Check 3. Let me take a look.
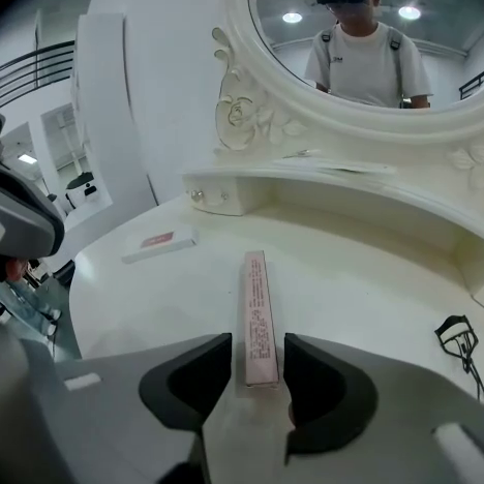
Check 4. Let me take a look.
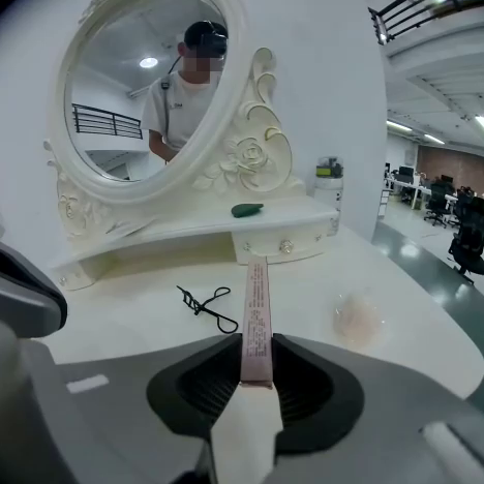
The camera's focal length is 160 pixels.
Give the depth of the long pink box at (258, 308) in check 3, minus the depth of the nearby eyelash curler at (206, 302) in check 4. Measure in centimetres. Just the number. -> -9.8
